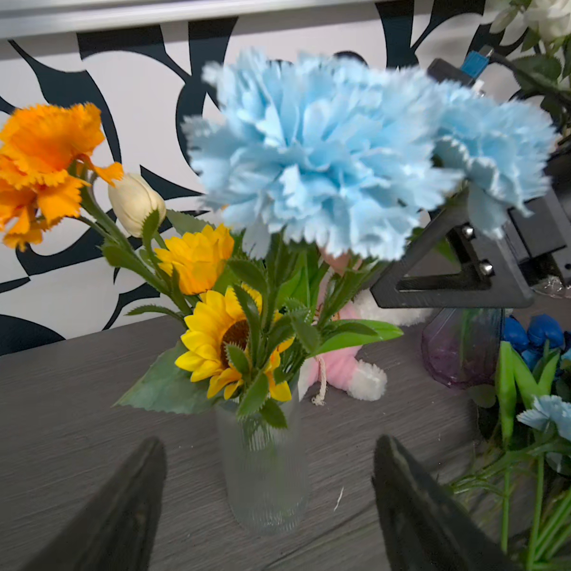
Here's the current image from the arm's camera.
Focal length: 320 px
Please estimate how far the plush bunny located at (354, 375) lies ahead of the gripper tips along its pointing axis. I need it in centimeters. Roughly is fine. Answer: It's 24 centimeters.
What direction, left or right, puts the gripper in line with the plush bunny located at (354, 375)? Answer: Easy: right.
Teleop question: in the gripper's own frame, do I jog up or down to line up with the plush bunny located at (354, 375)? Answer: It's down.
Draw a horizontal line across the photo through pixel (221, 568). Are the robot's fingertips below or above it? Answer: In the photo, the robot's fingertips are above pixel (221, 568).
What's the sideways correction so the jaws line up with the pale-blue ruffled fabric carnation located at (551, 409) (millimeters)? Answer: 272 millimeters right, roughly.
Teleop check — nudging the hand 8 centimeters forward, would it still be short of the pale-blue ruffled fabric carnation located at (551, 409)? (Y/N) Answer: Y
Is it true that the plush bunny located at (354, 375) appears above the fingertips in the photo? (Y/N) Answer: Y.
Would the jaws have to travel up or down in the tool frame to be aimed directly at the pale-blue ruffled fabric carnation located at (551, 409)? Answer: Move the gripper down.
